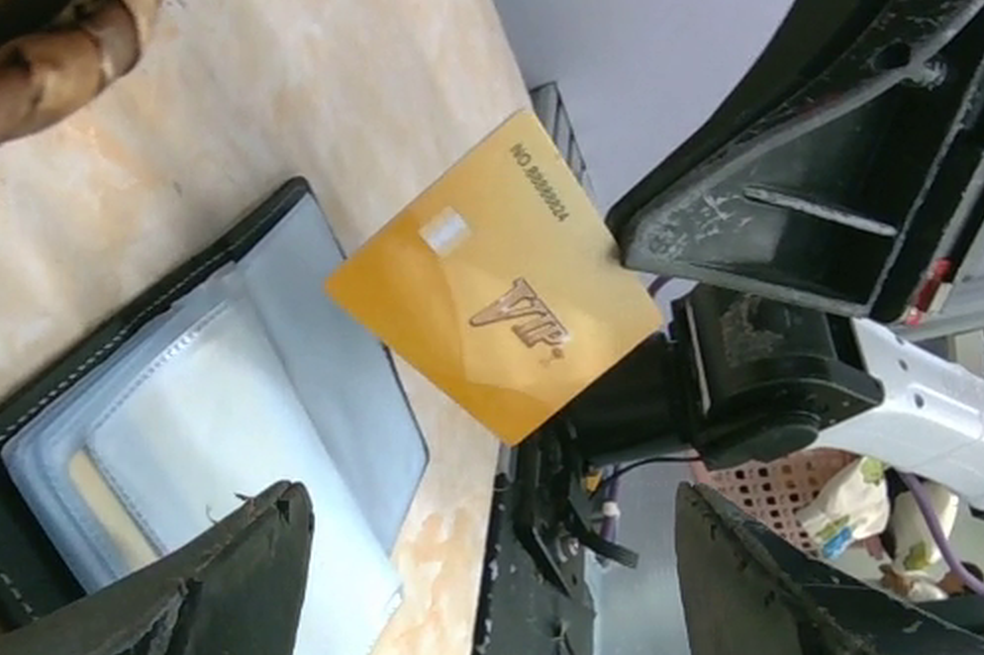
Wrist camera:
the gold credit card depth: 0.19 metres
